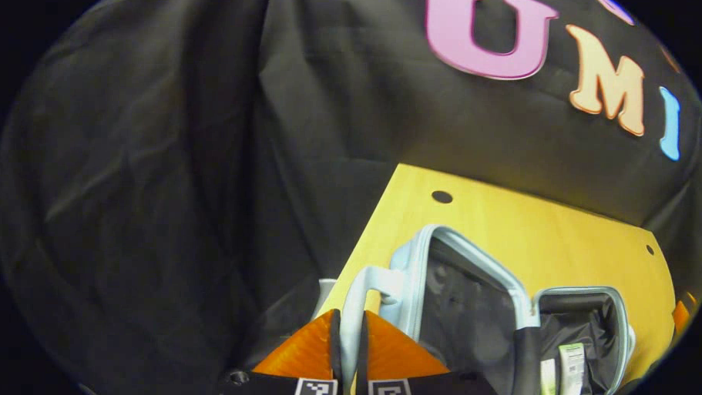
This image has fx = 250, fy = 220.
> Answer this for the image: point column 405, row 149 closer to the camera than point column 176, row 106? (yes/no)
no
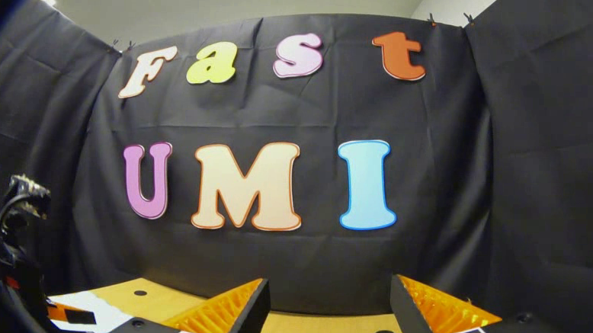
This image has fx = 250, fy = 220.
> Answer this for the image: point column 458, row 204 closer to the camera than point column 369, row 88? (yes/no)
yes
